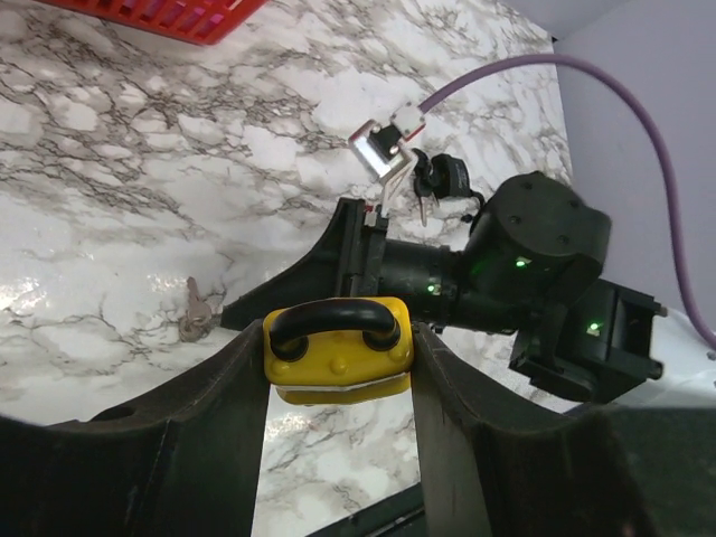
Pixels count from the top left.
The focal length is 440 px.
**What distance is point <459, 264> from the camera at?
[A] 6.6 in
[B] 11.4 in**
B

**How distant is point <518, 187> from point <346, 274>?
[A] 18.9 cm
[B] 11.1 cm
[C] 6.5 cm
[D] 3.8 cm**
B

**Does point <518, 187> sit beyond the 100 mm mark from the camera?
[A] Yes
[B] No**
A

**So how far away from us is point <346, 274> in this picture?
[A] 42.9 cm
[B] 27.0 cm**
B

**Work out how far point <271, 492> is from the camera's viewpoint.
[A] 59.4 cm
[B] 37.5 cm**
B

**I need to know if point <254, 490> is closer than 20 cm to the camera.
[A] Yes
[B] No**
A

